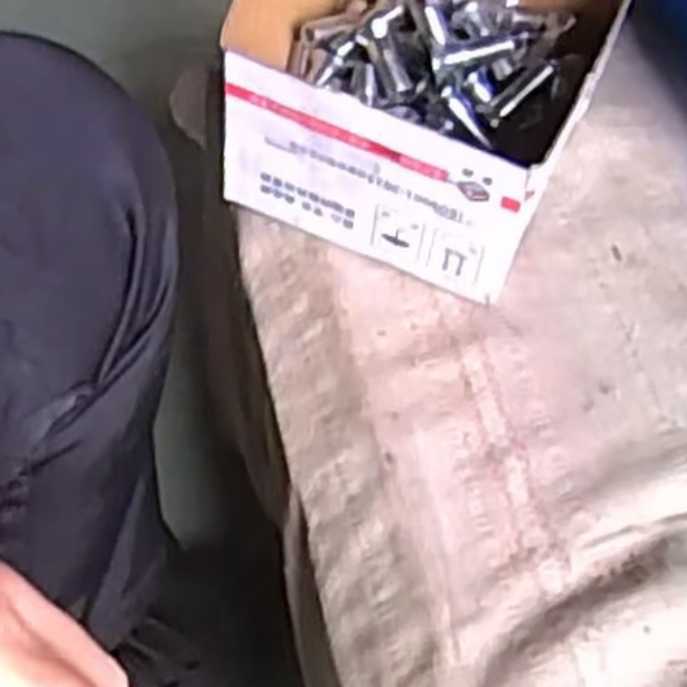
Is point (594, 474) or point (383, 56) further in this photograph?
point (383, 56)

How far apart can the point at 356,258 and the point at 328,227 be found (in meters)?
0.02

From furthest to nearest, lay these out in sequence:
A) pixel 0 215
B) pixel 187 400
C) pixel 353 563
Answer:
pixel 187 400, pixel 353 563, pixel 0 215

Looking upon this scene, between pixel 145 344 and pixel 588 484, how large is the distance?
6.94 inches

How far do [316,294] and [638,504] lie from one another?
0.15 meters

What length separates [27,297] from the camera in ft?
1.24

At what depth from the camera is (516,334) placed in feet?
1.54

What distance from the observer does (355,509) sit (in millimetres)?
425

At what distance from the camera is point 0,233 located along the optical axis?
369 mm

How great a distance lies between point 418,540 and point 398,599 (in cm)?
2.3

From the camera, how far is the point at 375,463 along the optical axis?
42.8 centimetres

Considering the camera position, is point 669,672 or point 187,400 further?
point 187,400

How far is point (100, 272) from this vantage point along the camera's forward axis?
39.0 centimetres

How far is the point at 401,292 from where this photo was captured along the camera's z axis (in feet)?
1.57

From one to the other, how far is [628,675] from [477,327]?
150 millimetres

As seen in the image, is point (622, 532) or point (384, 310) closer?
point (622, 532)

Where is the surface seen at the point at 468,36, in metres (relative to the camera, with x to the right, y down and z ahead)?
(0.054, -0.132, 0.490)

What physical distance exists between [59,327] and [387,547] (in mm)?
141

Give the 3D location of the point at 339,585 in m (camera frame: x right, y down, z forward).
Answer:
(-0.002, 0.088, 0.415)

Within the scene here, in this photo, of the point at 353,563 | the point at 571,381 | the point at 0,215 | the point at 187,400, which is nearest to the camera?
the point at 0,215

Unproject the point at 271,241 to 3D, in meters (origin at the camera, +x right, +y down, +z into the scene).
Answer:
(-0.032, -0.044, 0.493)

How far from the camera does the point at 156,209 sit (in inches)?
16.20

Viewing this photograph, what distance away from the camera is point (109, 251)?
390 mm
